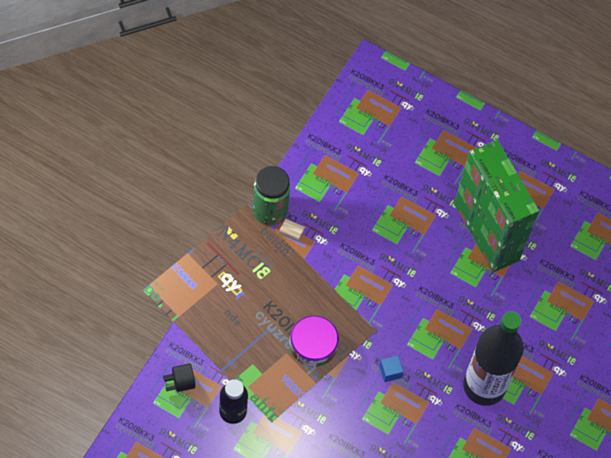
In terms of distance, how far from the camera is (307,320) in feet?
10.546

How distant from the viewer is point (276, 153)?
13.597ft

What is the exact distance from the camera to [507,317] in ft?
9.676

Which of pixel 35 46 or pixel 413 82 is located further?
pixel 35 46

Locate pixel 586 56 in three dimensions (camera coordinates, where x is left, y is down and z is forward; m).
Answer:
(-0.650, -0.399, 4.293)

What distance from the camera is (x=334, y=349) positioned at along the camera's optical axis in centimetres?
319.6

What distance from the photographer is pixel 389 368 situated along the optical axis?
3190mm

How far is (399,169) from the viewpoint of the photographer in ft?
11.115

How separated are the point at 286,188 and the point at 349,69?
1.171 ft

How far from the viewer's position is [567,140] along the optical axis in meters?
4.197

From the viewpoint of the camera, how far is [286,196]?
323.6 cm

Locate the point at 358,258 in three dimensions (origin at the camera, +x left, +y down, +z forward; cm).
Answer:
(-9.5, 5.2, 330.9)

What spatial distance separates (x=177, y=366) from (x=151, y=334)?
0.787m

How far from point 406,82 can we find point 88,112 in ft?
3.184

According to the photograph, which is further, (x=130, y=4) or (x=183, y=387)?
(x=130, y=4)

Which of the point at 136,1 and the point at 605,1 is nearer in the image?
the point at 136,1

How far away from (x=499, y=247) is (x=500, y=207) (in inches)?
4.42
